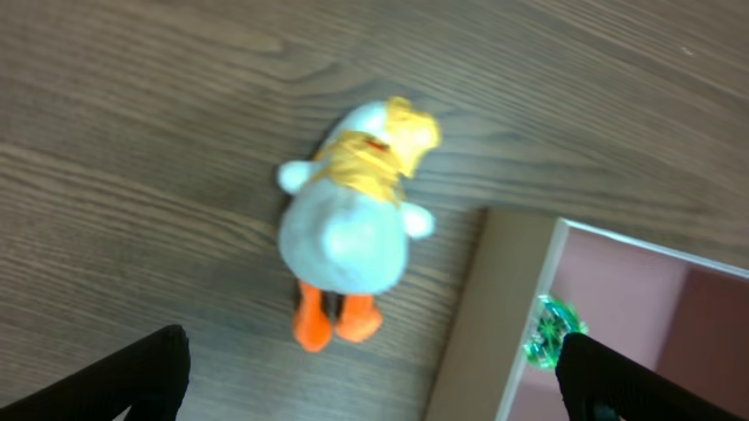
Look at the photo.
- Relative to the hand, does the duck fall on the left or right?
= left
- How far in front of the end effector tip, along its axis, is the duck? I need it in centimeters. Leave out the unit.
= 10.8
